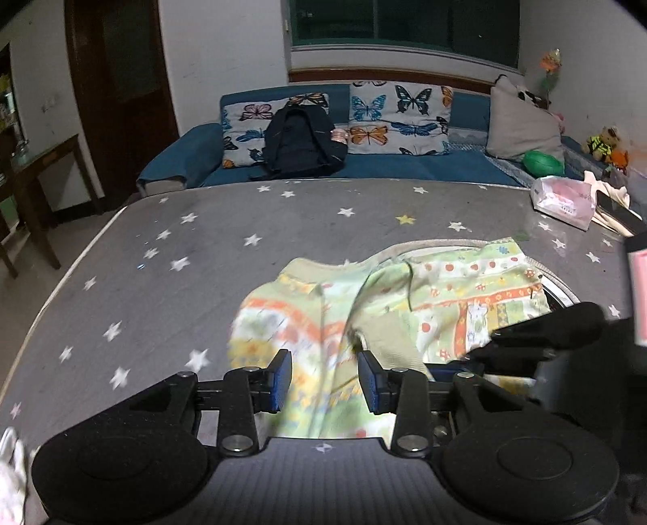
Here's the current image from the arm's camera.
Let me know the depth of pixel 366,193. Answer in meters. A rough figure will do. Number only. 0.46
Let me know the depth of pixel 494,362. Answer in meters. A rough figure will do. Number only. 0.17
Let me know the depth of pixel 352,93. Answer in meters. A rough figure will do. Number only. 1.44
